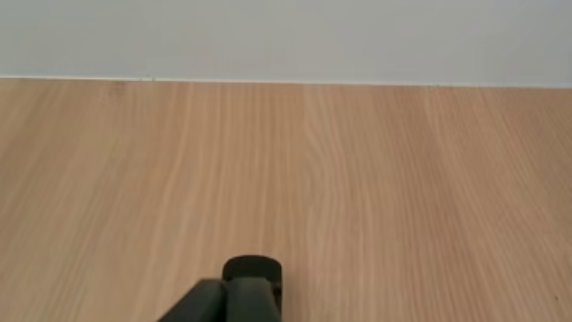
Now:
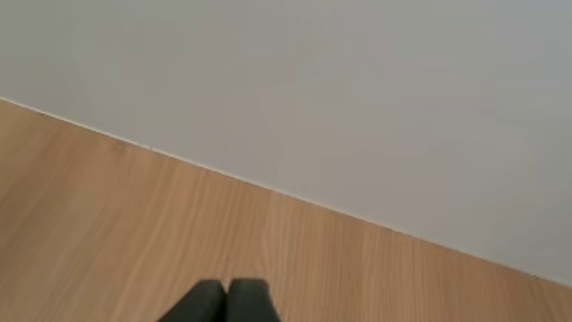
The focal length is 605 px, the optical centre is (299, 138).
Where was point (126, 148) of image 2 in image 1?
[126, 86]
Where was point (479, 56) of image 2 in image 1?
out of view
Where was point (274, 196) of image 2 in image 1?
[306, 88]
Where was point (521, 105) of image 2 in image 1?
out of view
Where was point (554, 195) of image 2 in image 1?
out of view
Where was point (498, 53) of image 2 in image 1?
out of view
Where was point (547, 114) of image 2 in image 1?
out of view
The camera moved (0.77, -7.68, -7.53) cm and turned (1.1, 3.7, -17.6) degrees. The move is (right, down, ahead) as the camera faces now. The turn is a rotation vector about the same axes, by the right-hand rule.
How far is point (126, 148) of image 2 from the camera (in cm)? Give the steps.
Same point in image 1: (126, 86)
Lens distortion: small
Without the rotation = (126, 86) rotated by (-1.1, -3.7, 17.6) degrees = (107, 40)
Shift in y = 40 - 148 = -108 px
Pixels from centre = 40 - 138 = -98 px
Depth = (focal length * move down - pixels from centre * move ahead) / shift = (605 * (-7.68) - (-98) * (-7.53)) / (-108) = (-4646.4 - 737.94) / (-108) = -5384.34 / (-108) = 49.9 cm
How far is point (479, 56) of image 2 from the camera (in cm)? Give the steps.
Same point in image 1: out of view, so can't triangulate
Estimated depth ≈ 42.4 cm
